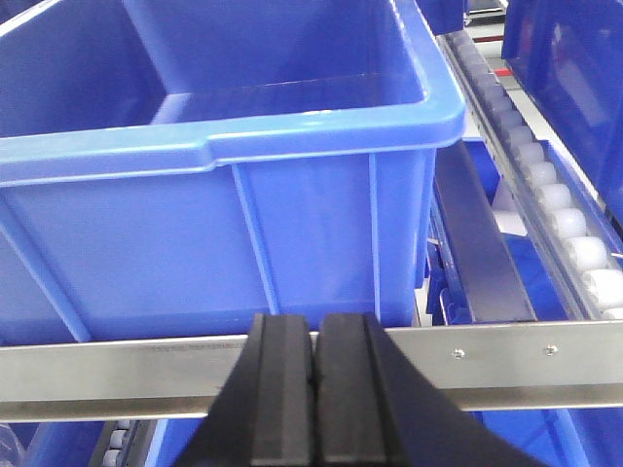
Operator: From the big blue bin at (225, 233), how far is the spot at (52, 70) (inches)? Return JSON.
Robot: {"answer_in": 12.3}
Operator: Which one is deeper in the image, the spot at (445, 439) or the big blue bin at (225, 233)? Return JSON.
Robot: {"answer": "big blue bin at (225, 233)"}
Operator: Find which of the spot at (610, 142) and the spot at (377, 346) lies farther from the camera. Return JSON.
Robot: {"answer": "spot at (610, 142)"}
